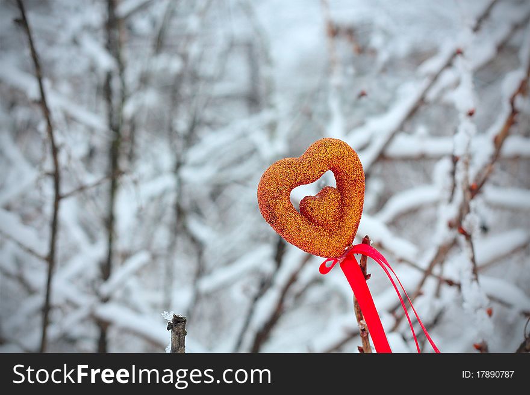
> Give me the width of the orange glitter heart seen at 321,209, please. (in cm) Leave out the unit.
6.7
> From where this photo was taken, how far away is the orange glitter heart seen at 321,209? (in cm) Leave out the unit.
29.6
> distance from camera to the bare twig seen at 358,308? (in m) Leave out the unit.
0.308
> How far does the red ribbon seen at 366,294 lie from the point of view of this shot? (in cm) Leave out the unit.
29.7
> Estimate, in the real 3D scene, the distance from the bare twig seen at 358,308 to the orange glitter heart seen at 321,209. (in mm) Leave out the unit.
66
